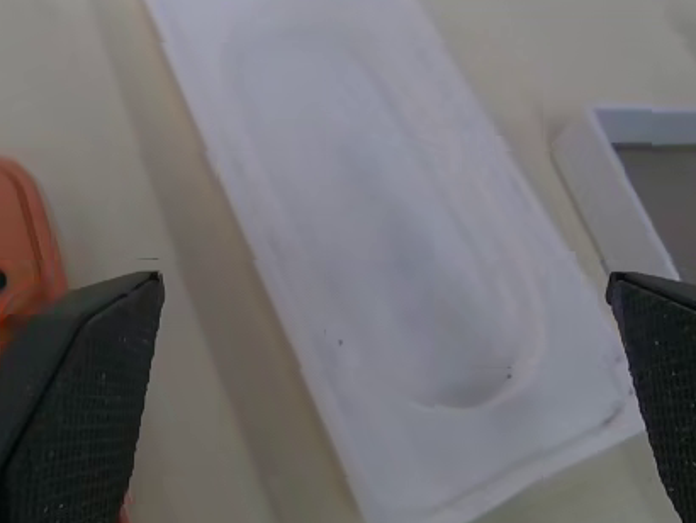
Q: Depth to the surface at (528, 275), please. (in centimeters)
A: 19.5
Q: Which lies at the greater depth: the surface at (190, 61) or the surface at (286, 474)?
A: surface at (190, 61)
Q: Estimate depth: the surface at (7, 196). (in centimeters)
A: 13.9
